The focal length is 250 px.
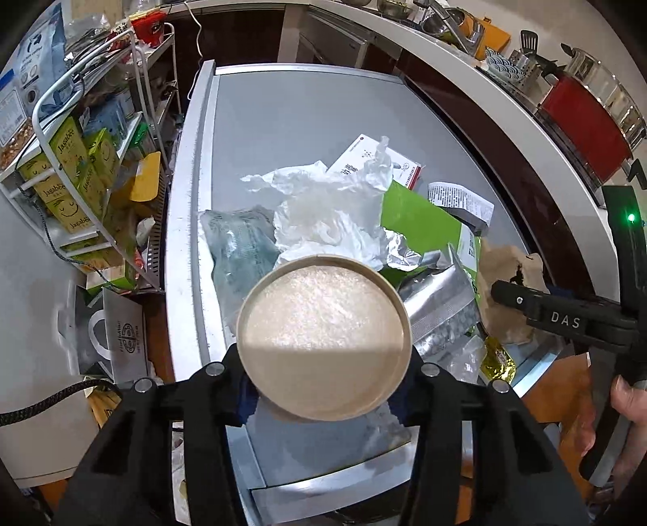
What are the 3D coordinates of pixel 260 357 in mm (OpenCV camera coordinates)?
(-17, 26, 66)

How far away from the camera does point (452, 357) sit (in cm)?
14.0

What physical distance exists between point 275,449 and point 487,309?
19.5 centimetres

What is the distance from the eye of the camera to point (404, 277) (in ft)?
0.473

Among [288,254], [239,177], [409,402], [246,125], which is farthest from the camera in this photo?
[246,125]

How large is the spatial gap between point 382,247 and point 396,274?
0.030 metres

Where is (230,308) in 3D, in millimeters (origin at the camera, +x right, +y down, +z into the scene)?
(-53, 26, 138)

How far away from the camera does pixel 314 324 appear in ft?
0.235

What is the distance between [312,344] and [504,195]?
13.54 inches

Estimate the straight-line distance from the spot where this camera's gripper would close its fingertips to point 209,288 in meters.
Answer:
0.078

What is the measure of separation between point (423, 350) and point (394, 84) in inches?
18.43

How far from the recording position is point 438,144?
11.53 inches

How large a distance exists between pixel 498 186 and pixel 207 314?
37.4 cm

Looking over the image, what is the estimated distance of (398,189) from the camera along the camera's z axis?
0.182 metres

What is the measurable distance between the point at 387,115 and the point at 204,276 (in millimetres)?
318

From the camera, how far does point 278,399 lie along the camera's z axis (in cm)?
5.9

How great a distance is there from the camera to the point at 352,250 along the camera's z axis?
4.46 inches

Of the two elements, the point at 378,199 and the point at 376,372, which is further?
the point at 378,199

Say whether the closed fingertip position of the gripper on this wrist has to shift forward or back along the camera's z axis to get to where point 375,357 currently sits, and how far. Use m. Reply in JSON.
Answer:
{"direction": "back", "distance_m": 0.062}

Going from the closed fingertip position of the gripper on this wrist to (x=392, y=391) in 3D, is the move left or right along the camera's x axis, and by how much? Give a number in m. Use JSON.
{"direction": "right", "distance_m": 0.021}

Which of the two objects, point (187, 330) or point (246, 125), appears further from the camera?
point (246, 125)

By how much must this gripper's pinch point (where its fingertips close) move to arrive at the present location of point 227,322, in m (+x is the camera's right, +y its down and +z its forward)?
(-0.056, 0.000, 0.010)

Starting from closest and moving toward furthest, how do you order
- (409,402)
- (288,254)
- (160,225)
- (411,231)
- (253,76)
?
(409,402) → (288,254) → (411,231) → (253,76) → (160,225)

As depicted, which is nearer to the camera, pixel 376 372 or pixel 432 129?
pixel 376 372

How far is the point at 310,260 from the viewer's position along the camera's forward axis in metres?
0.078

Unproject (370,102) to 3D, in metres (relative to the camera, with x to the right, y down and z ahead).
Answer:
(0.073, -0.240, 0.308)

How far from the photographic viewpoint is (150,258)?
0.659m
